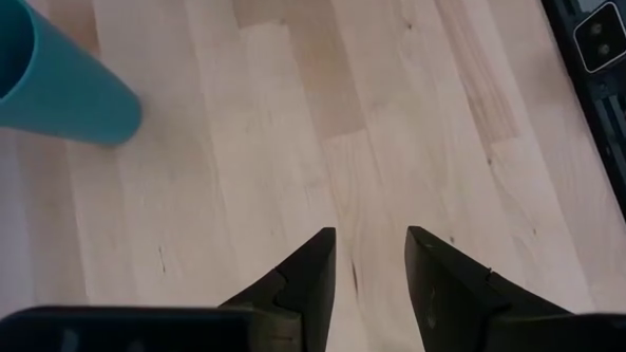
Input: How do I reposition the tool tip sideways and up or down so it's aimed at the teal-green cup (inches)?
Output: 7.8 in left and 1.2 in up.
